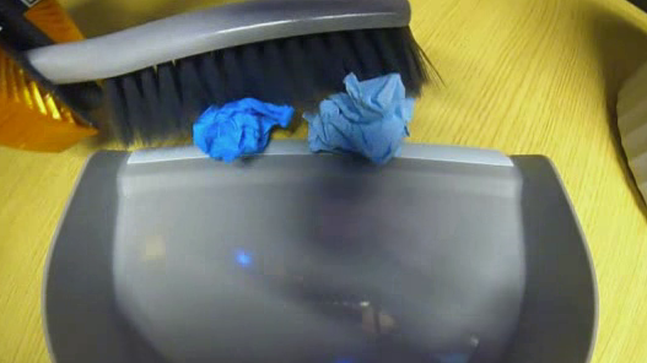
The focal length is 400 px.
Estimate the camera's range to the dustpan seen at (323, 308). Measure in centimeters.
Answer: 13.6 centimeters.
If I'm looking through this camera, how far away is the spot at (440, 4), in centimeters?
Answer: 24.3 centimeters.
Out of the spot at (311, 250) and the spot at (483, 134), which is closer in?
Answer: The spot at (311, 250).
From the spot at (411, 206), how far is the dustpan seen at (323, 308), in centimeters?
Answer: 5.7 centimeters.
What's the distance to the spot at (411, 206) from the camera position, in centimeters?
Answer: 15.4 centimeters.
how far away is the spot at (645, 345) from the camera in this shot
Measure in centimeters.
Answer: 14.4 centimeters.
